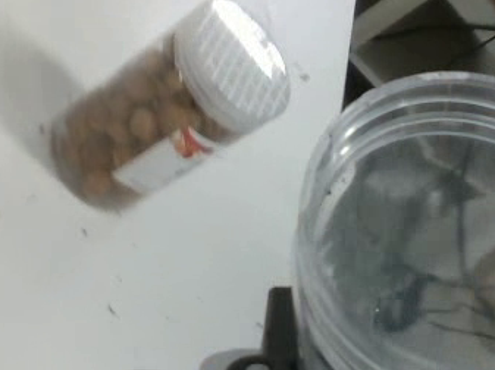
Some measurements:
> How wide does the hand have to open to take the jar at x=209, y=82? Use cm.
Approximately 6.0 centimeters
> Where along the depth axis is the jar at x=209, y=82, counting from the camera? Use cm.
Approximately 40.7 centimeters
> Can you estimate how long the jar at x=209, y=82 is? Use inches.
Approximately 5.2 inches
